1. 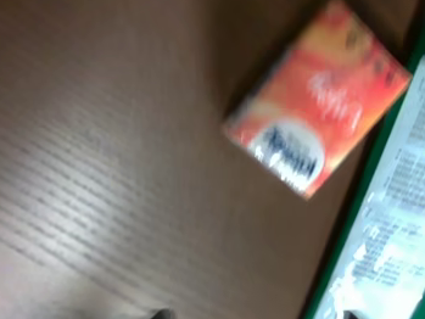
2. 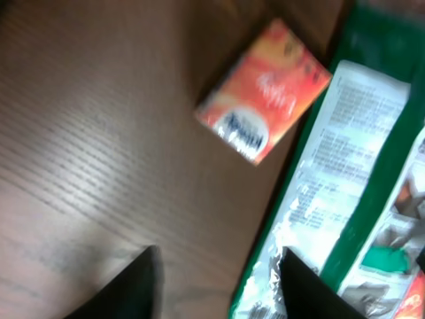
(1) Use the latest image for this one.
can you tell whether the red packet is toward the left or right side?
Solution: right
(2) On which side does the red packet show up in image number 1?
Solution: right
